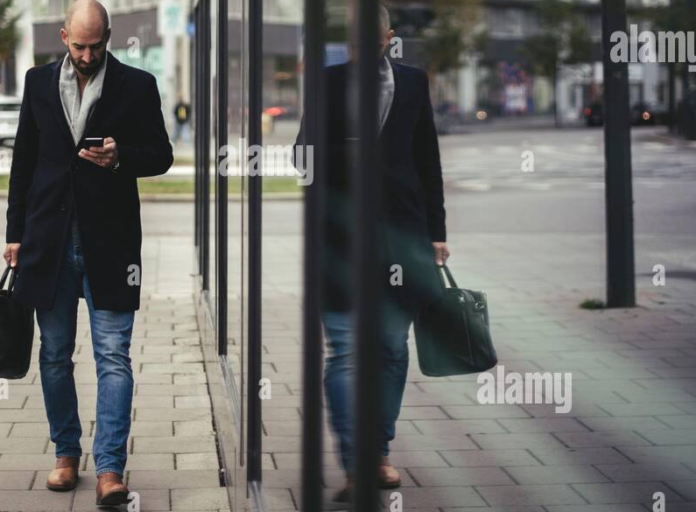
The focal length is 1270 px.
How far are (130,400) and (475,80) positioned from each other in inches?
1053

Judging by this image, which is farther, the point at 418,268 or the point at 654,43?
the point at 654,43

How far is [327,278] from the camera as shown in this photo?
2712 millimetres

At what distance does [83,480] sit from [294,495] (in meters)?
1.09

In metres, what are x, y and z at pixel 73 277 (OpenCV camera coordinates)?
(-0.92, 0.07, 4.23)

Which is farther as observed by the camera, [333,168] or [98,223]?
[98,223]

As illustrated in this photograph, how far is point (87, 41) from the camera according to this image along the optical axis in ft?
13.4

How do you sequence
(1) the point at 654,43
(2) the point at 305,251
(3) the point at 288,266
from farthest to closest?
(1) the point at 654,43, (3) the point at 288,266, (2) the point at 305,251

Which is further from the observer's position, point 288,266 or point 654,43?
point 654,43

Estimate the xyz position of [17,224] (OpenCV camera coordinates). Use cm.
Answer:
(-114, -11, 429)

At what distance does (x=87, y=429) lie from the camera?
523 centimetres

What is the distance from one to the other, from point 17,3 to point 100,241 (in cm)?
4724

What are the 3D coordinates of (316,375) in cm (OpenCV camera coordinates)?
(-6, 23, 241)

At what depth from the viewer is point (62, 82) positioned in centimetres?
418

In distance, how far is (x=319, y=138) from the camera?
2.29m

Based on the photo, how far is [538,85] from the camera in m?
33.4

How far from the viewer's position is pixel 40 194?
4176 mm

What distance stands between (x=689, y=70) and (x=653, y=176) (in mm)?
15183

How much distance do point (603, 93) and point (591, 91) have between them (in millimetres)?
32840

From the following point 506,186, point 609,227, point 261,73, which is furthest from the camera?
point 506,186

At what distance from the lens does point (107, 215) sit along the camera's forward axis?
4.15 m

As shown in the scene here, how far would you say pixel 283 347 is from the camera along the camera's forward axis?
23.0 ft

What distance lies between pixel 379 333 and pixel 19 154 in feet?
8.93
